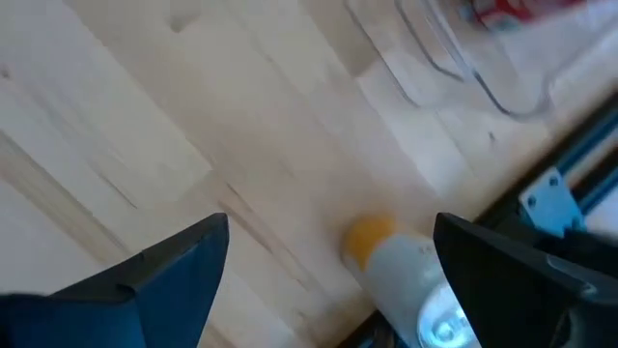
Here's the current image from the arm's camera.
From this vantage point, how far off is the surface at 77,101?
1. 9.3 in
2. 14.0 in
1
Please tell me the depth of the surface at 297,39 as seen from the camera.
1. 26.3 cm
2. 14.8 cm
1
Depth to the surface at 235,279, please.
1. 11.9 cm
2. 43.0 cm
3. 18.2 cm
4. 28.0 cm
4
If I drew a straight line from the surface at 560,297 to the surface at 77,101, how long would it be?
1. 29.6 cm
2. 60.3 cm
1
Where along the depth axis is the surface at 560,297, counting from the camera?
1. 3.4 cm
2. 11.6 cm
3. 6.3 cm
3
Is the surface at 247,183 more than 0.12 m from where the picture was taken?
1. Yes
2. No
1
